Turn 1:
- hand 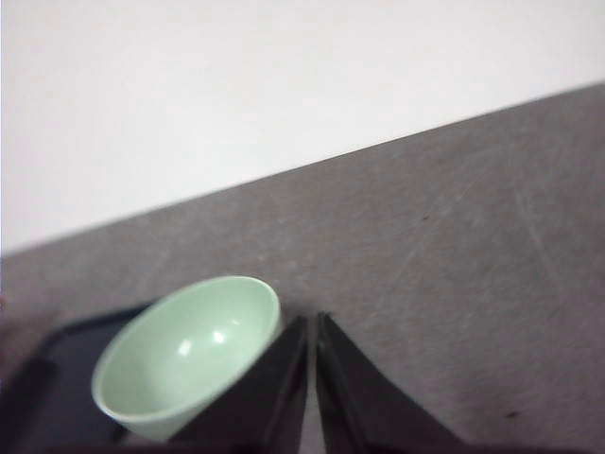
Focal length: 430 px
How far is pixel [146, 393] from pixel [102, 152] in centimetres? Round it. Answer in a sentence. My estimate is 52 cm.
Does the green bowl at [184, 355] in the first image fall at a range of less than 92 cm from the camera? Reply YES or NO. YES
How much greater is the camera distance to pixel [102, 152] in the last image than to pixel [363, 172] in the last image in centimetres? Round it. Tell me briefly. By about 10 cm.
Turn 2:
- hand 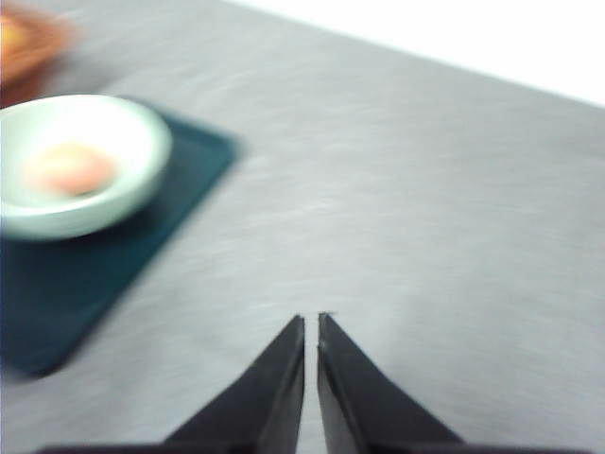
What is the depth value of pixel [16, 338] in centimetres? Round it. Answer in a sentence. It's 27 cm away.
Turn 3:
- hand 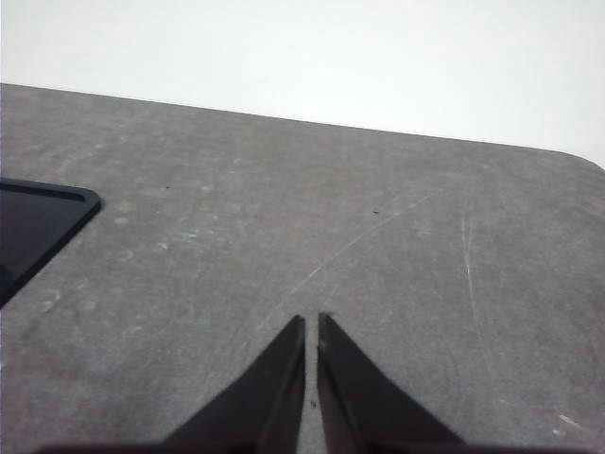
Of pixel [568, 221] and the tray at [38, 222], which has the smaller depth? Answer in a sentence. That's the tray at [38, 222].
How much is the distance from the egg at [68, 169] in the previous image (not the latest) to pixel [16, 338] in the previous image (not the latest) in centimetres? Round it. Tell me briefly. Straight line: 14 cm.
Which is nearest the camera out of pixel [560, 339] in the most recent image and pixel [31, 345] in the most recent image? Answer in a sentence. Pixel [31, 345] in the most recent image sits closer.
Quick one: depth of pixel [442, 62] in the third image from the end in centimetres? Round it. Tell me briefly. Around 65 cm.
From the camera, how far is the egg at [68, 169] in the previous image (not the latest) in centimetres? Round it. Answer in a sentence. It's 36 cm away.
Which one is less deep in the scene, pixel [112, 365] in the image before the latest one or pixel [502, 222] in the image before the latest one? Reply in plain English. Pixel [112, 365] in the image before the latest one, I think.
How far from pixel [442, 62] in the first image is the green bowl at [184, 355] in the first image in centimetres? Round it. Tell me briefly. Approximately 55 cm.
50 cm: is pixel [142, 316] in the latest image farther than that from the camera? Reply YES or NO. NO
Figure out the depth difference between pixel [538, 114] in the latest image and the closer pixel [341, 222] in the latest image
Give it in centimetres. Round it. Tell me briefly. 25 cm, approximately.
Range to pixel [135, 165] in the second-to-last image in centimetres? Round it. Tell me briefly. Looks like 34 cm.
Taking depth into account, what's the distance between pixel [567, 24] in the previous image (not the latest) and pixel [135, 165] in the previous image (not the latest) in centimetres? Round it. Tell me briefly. approx 57 cm
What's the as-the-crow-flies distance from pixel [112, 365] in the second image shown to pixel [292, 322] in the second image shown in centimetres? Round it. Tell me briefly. 21 cm
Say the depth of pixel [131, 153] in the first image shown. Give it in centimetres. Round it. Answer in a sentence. I'd say 73 cm.
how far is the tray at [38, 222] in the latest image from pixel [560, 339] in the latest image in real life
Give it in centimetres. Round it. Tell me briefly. Roughly 43 cm.
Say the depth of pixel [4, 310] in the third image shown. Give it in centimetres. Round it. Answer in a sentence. It's 29 cm away.
